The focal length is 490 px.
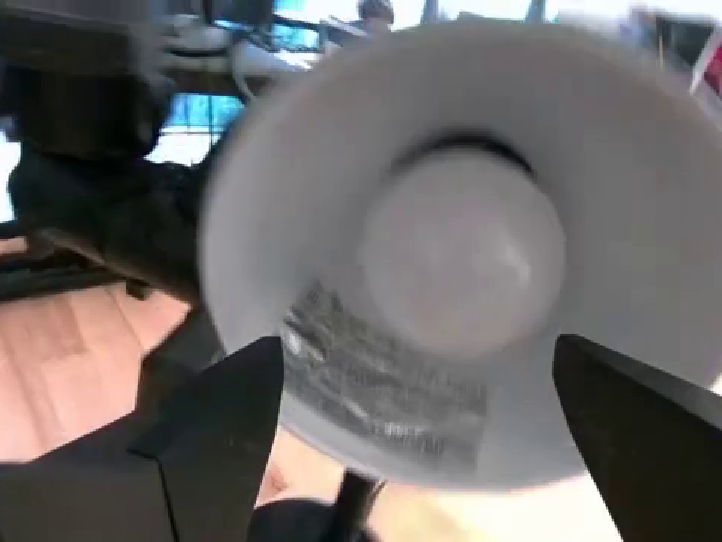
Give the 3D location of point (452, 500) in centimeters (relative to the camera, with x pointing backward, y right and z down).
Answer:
(-42.2, 8.0, 20.1)

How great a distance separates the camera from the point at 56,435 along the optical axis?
1.317 feet

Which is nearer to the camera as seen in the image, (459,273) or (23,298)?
(459,273)

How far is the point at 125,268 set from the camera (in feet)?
0.73

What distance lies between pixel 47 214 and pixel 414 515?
0.35 m

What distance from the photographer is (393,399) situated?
0.499ft

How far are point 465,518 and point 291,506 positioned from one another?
0.15m

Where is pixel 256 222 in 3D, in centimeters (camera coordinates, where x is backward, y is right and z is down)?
(-13.9, -2.9, -1.4)

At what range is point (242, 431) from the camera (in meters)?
0.08

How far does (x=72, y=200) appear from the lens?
21.5 cm

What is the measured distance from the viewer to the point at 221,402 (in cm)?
7.6

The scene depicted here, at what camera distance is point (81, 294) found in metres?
0.56

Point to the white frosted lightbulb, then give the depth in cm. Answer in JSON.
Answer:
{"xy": [465, 247], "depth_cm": 16.3}

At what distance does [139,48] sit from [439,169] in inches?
4.64

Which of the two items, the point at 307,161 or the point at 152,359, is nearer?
the point at 307,161

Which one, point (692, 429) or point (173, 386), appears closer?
point (692, 429)

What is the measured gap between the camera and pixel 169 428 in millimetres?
66

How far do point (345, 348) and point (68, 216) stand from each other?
0.14 meters
